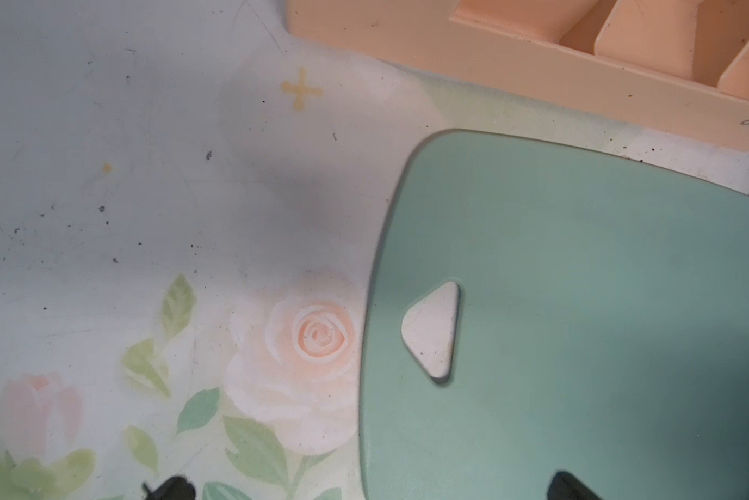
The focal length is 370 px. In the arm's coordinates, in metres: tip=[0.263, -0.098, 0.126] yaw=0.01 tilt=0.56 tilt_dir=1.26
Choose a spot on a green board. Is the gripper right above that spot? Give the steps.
Green board: at (621, 270)
Where the gripper would land: (335, 362)
Error right in the picture ≈ 0.191 m
Error up in the picture ≈ 0.050 m
Picture right, in the arm's axes = (cos(yaw), sin(yaw)) = (cos(0.01), sin(0.01)) = (1.000, 0.010)
Picture up, in the arm's axes = (-sin(yaw), cos(yaw)) = (-0.010, 1.000)
Move = error right · picture right + error up · picture up = 0.191 · (1.000, 0.010) + 0.050 · (-0.010, 1.000) = (0.191, 0.052) m
New position = tip + move = (0.263, -0.098) + (0.191, 0.052) = (0.454, -0.046) m
Distance to move = √(0.191² + 0.052²) = 0.198 m
Lined up (within 0.02 m)? 0.198 ≥ 0.02, so no
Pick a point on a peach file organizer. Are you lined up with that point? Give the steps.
Peach file organizer: at (716, 32)
Where the gripper would land: (335, 362)
Error right in the picture ≈ 0.220 m
Error up in the picture ≈ 0.180 m
Picture right, in the arm's axes = (cos(yaw), sin(yaw)) = (cos(0.01), sin(0.01)) = (1.000, 0.010)
Picture up, in the arm's axes = (-sin(yaw), cos(yaw)) = (-0.010, 1.000)
Move = error right · picture right + error up · picture up = 0.220 · (1.000, 0.010) + 0.180 · (-0.010, 1.000) = (0.218, 0.182) m
New position = tip + move = (0.263, -0.098) + (0.218, 0.182) = (0.481, 0.084) m
Distance to move = √(0.218² + 0.182²) = 0.284 m
Lined up (within 0.02 m)? 0.284 ≥ 0.02, so no
